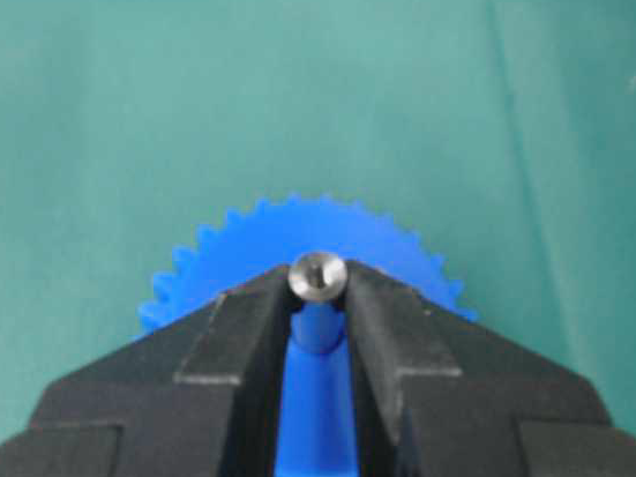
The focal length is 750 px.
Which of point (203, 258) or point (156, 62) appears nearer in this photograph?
point (203, 258)

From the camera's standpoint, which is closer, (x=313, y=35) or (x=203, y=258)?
(x=203, y=258)

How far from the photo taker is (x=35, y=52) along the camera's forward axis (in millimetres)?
246

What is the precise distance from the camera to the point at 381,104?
0.815 feet

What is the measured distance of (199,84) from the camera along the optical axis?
0.245 meters

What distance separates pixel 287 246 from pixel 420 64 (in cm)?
10.8

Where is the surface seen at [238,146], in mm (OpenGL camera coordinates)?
(-25, 29, -236)

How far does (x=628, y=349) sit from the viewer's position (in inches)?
8.66

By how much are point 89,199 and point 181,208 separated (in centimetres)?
2.8

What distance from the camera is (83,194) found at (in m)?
0.226

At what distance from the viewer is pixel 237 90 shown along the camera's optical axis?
0.805 ft

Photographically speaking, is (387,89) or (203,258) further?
(387,89)

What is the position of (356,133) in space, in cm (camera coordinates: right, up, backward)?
(1.2, 3.4, -24.2)

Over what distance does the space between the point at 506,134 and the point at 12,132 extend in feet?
0.517

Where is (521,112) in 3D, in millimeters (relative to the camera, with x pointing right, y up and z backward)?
(68, 42, -252)

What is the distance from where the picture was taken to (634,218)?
0.784ft

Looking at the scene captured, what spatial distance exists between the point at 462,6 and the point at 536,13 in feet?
0.088

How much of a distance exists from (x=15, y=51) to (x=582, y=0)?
0.653 ft

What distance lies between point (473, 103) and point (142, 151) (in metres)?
0.110

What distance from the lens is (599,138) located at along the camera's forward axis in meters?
0.250

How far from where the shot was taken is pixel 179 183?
0.751 ft
